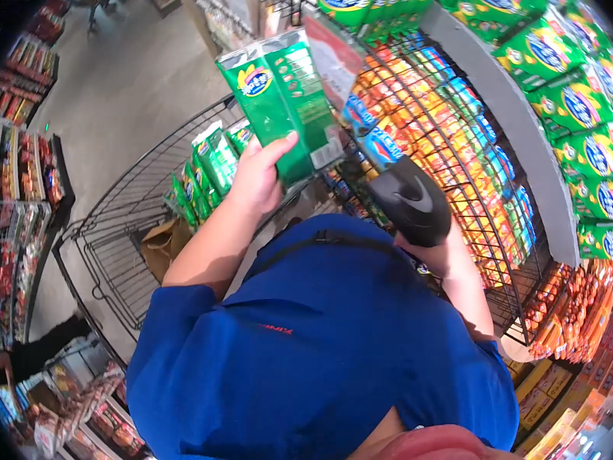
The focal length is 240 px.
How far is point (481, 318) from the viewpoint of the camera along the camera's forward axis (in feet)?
0.89

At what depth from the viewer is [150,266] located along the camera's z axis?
2.195 feet

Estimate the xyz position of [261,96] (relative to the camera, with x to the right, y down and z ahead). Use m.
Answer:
(-0.052, -0.150, 0.231)

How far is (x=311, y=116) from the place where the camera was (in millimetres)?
263

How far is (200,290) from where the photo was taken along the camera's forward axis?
25.3 centimetres

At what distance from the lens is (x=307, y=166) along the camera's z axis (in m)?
0.31

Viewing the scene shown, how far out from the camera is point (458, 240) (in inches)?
10.53

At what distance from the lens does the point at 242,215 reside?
0.939 feet

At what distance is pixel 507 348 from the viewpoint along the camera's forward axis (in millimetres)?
377

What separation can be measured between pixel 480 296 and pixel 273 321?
304 mm

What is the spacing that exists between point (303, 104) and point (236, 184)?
12.7 cm

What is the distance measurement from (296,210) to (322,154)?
106.2 centimetres

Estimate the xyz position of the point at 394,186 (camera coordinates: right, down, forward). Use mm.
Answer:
(90, -46, 230)

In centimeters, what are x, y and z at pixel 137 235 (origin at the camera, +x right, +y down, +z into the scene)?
(-60.4, 1.1, 68.0)

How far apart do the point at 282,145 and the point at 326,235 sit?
143 millimetres

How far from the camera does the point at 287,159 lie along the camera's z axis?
29.0 centimetres
